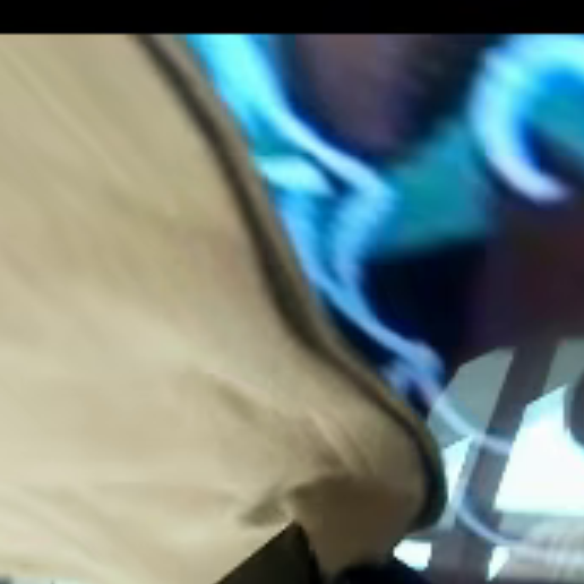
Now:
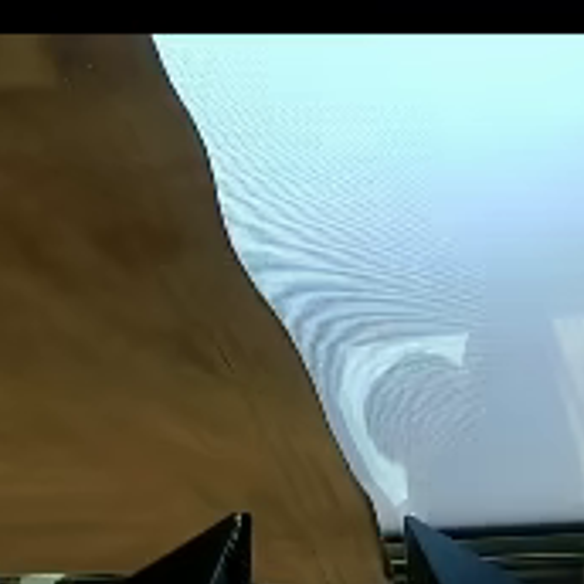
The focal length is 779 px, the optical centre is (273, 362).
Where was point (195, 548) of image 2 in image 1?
on the gripper
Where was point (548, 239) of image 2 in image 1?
out of view
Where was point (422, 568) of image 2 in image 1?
on the gripper
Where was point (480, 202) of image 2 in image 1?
out of view
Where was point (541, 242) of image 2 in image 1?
out of view
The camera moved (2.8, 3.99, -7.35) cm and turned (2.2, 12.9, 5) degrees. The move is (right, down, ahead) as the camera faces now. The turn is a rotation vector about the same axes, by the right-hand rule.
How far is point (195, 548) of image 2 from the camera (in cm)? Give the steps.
Match in image 1: it moves with the camera, so can't triangulate
Depth ≈ 16.6 cm
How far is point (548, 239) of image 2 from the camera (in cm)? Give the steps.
Match in image 1: out of view, so can't triangulate
Depth ≈ 22.8 cm
